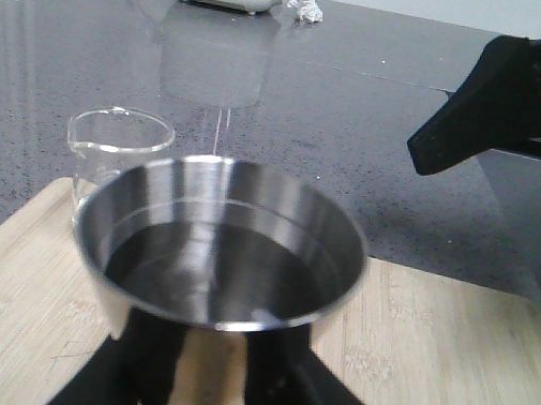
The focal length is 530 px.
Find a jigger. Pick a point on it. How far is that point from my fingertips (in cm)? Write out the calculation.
Where the fingertips would meet: at (203, 362), depth ≈ 11.6 cm
Jigger: at (218, 255), depth ≈ 11.8 cm
Ahead = object depth - fingertip depth = 11.8 - 11.6 = 0.2 cm
Right of the fingertips ≈ 0.3 cm
Down from the fingertips ≈ -2.3 cm
Distance = √(ahead² + right² + down²) = √(0.2² + 0.3² + (-2.3)²) = 2.3 cm
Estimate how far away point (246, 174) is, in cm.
11.1
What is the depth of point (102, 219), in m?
0.10
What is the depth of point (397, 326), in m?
0.25
